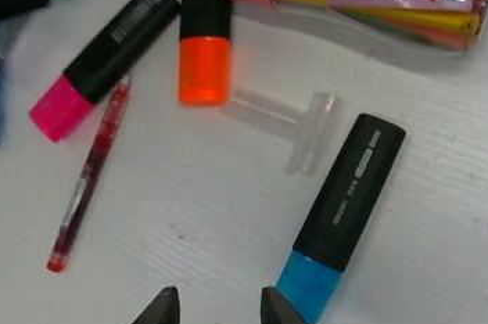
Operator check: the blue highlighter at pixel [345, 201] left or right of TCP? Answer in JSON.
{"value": "right"}
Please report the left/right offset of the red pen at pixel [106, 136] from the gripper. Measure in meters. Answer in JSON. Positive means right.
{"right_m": -0.066}
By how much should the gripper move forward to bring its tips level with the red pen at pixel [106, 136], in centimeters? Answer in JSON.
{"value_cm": 14.9}
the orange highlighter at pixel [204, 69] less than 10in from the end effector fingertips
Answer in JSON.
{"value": true}
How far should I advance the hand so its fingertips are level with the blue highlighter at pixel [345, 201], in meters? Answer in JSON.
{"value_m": 0.088}
